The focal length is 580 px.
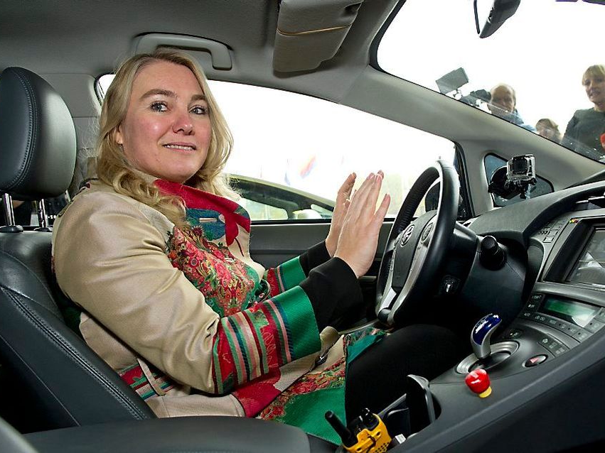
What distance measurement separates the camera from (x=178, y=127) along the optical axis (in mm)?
1447

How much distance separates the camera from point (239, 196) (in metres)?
1.91

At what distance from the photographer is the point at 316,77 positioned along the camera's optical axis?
7.06ft

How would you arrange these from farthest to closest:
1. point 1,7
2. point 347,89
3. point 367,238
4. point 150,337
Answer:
1. point 347,89
2. point 1,7
3. point 367,238
4. point 150,337

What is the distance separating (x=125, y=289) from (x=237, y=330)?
0.21m

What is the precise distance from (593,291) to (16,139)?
4.01ft

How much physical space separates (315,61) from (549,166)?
89 centimetres

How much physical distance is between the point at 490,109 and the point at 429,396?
1379 millimetres

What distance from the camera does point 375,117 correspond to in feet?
7.21

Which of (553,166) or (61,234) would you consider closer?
(61,234)

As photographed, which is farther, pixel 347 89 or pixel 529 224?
pixel 347 89

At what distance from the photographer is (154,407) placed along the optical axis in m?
1.17

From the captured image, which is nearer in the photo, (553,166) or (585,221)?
(585,221)

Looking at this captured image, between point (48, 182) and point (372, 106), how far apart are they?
3.98 feet

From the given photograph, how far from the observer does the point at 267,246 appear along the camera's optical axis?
7.86 ft

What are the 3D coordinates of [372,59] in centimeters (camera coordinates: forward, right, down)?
(209, 25, -60)

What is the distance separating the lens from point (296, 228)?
2.42 metres

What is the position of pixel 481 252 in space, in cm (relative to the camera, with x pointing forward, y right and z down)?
(137, 42, 6)

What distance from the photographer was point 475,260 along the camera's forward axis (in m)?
1.39

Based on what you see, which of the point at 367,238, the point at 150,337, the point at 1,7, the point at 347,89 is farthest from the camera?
the point at 347,89

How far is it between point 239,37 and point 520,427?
158cm

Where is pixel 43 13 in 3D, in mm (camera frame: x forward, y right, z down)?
(1854, -813, -670)

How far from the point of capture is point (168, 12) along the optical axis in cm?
191
